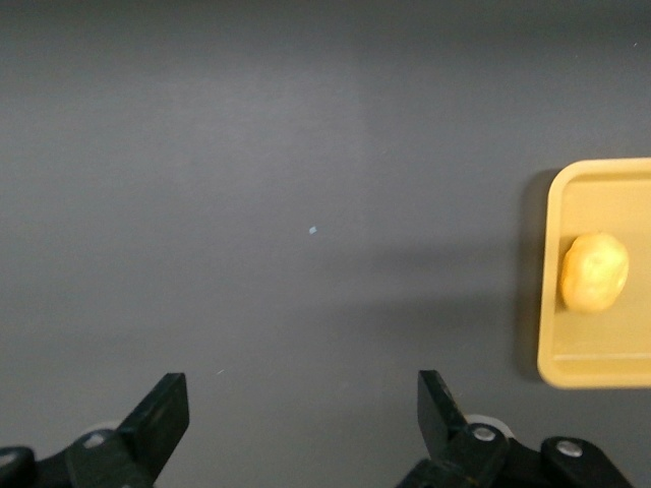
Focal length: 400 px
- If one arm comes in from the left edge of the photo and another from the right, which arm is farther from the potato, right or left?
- Left
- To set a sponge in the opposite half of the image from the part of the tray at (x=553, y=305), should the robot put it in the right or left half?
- Left
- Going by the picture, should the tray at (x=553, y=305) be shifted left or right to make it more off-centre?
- Right
